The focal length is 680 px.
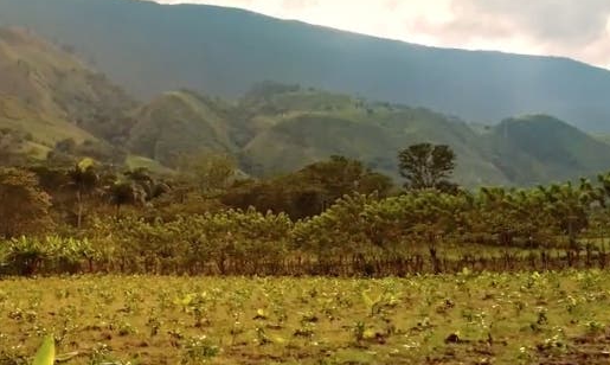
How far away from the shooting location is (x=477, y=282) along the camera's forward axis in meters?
28.5

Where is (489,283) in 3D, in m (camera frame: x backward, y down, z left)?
(-27.35, 4.18, -7.62)

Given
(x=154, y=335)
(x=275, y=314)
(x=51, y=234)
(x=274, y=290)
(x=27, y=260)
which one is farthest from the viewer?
(x=51, y=234)

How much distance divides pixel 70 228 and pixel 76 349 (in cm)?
5963

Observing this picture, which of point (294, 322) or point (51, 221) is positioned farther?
point (51, 221)

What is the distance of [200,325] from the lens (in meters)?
17.6

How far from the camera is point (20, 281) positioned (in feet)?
120

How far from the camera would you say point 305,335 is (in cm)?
1552

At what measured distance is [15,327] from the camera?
17935 millimetres

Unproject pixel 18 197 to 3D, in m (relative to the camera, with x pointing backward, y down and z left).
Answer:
(-68.15, 1.52, 28.20)

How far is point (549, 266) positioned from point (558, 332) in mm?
32642

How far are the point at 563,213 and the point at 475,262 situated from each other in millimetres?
7545

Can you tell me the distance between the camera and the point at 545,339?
13.6 metres

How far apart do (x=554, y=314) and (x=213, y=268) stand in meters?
36.9

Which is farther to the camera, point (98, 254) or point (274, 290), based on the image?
point (98, 254)

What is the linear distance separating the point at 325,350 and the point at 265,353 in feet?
3.92

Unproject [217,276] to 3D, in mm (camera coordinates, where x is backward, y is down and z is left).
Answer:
(-43418, 6053, 5587)

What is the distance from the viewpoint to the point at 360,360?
12.2 m

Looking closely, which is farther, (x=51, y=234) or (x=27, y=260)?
(x=51, y=234)

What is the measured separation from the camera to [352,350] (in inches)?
527

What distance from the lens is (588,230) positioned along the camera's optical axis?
48.8 meters

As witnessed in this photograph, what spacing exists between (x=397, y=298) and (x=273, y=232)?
2735 centimetres

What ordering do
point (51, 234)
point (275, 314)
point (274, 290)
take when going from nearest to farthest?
point (275, 314) < point (274, 290) < point (51, 234)
